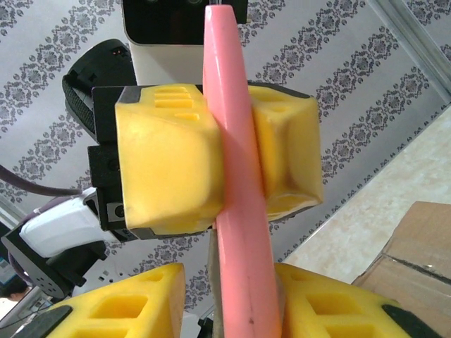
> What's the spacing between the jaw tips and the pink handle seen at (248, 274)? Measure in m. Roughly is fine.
0.04 metres.
